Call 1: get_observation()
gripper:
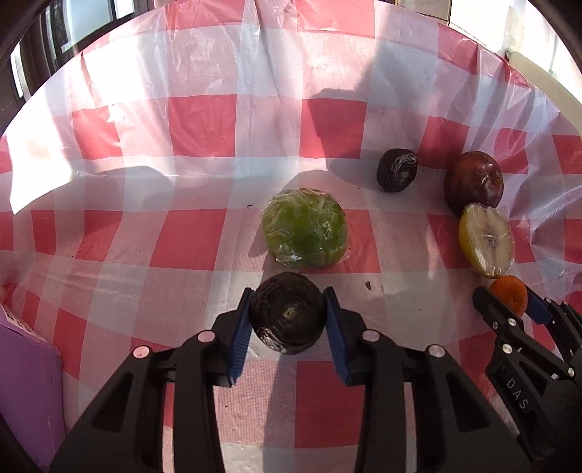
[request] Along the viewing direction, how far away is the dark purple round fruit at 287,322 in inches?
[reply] 3.8 in
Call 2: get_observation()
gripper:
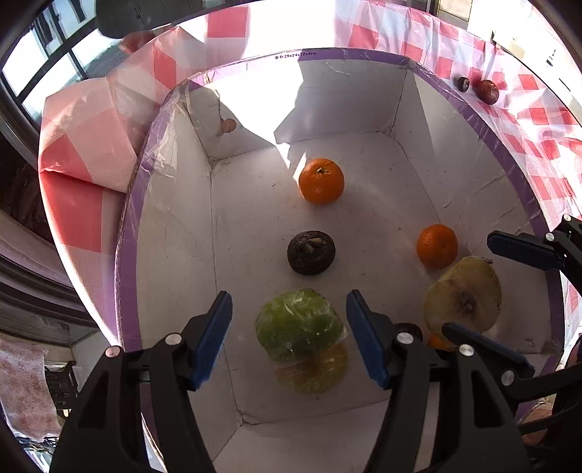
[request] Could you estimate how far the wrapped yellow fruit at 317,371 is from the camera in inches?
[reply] 5.6 in
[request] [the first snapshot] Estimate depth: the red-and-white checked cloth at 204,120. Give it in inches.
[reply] 5.1 in
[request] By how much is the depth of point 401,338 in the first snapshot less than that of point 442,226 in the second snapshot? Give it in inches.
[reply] 2.2 in
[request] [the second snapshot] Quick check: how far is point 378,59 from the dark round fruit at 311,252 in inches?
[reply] 8.2 in
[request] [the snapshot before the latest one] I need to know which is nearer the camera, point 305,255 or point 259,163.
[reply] point 305,255
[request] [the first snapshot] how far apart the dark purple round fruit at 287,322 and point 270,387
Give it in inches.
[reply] 1.8 in
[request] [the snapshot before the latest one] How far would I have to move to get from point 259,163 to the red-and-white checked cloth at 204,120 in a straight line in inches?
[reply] 2.0 in
